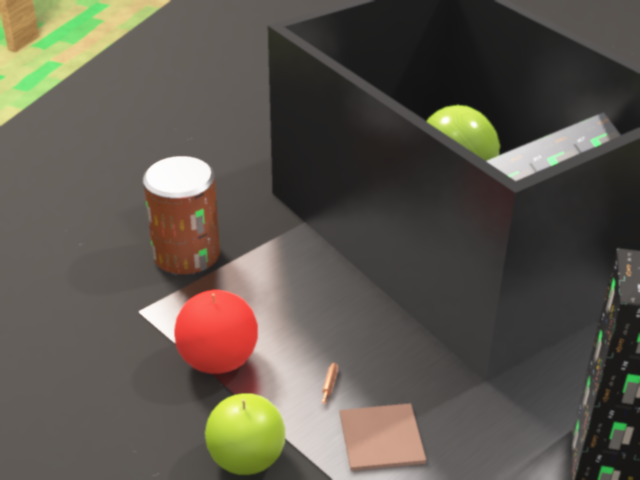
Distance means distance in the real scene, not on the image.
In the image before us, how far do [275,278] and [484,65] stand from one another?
36.2cm

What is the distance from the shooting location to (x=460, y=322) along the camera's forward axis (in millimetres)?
930

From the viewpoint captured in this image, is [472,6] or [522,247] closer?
[522,247]

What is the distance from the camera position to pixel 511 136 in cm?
115.3

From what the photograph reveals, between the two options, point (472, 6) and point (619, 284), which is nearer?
point (619, 284)

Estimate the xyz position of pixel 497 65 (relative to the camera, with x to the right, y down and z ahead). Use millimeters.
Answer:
(207, -203, 1130)

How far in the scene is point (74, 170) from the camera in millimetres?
1216

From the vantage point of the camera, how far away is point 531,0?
163.5 centimetres

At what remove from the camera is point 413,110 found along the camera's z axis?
1.227 m

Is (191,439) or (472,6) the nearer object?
(191,439)

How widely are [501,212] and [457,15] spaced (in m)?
0.419

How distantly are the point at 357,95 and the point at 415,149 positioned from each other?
0.092 m

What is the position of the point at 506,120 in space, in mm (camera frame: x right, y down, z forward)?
(221, -142, 1151)

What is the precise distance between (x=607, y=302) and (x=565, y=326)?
0.204 m

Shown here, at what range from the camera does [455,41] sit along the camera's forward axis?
1178mm

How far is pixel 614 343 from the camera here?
2.385 feet

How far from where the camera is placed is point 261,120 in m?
1.316
